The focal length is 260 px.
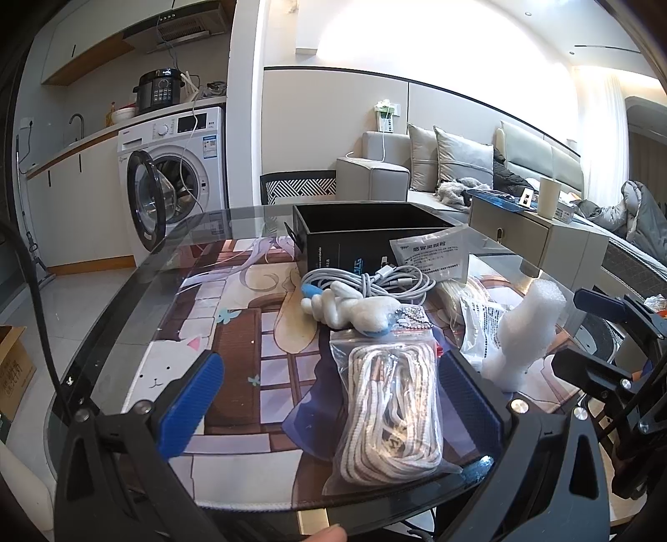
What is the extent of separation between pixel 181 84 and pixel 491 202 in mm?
1699

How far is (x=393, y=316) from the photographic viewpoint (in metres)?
0.173

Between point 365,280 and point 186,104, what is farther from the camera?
point 186,104

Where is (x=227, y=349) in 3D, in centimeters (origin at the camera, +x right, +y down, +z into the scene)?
(-8.7, 6.1, 19.7)

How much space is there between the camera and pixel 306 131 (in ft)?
5.052

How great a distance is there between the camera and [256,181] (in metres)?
1.352

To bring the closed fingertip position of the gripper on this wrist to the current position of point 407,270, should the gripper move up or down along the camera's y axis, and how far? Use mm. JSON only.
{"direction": "up", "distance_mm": 42}

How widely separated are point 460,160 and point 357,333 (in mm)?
1564

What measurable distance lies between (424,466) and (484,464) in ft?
0.178

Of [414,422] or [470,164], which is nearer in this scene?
[414,422]

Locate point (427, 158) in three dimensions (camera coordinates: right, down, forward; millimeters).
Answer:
(616, -768, 1447)

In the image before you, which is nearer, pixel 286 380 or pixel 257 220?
pixel 286 380

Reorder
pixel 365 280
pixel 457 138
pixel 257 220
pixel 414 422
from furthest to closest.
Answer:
pixel 457 138, pixel 257 220, pixel 365 280, pixel 414 422

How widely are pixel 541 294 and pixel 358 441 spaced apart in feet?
0.438

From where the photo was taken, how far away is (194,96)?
98.7 centimetres

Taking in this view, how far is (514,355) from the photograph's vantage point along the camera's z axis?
5.20 inches

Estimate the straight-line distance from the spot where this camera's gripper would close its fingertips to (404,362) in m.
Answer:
0.057

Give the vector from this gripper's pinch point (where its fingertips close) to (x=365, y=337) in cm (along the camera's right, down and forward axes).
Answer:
(2.4, 0.7, 4.4)

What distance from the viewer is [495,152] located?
1612mm

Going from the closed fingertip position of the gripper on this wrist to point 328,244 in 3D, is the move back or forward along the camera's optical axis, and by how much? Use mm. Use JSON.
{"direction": "forward", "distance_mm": 98}

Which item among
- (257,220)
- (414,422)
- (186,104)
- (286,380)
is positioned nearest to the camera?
(414,422)

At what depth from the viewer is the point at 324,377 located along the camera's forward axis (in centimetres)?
17.8

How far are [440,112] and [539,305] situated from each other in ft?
6.812

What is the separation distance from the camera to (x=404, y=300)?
0.756 feet

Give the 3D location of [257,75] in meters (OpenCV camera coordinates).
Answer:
(-0.406, -1.095, 1.026)

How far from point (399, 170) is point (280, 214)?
65.0 centimetres

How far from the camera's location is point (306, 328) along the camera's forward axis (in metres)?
0.228
